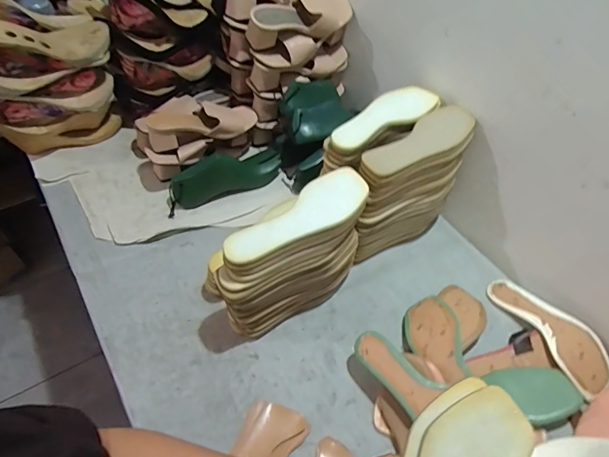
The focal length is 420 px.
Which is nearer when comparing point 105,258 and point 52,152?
point 105,258

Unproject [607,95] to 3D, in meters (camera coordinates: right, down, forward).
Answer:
(0.396, -0.173, 0.557)

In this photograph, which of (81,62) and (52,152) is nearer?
(81,62)

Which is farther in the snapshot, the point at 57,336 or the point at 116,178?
the point at 57,336

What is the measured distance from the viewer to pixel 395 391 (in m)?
0.607

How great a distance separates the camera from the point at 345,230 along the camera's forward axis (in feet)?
2.122

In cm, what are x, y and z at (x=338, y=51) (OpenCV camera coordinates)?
(7.7, -40.9, 97.2)

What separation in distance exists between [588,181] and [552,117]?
105 millimetres

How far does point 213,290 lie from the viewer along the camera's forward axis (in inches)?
29.56

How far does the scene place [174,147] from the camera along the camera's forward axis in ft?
2.823

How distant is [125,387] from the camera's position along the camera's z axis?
0.634 meters

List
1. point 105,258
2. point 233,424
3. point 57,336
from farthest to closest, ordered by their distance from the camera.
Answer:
point 57,336
point 105,258
point 233,424

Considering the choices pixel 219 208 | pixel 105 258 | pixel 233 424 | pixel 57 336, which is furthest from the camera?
pixel 57 336

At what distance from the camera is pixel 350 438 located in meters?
0.625

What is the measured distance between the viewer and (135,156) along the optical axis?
976 millimetres

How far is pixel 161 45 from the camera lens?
903mm

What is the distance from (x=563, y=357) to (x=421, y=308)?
228 millimetres

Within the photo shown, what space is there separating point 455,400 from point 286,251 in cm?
28.0

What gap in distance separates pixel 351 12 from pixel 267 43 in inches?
8.47

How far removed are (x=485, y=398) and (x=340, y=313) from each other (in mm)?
354

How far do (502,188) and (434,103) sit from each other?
0.645ft

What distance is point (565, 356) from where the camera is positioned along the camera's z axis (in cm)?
68.9

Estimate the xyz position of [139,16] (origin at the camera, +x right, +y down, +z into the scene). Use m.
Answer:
(-0.329, -0.421, 0.827)
